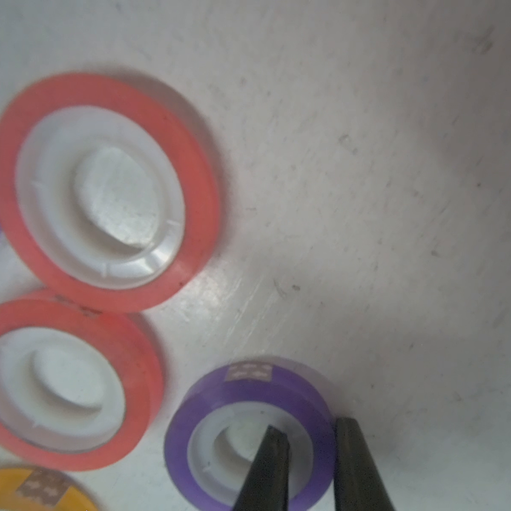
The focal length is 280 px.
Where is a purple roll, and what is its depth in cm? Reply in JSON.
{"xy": [246, 396], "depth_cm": 8.1}
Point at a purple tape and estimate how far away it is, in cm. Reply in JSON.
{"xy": [289, 392], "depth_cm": 8.1}
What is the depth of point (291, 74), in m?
0.069
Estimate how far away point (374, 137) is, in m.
0.073
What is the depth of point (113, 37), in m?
0.066
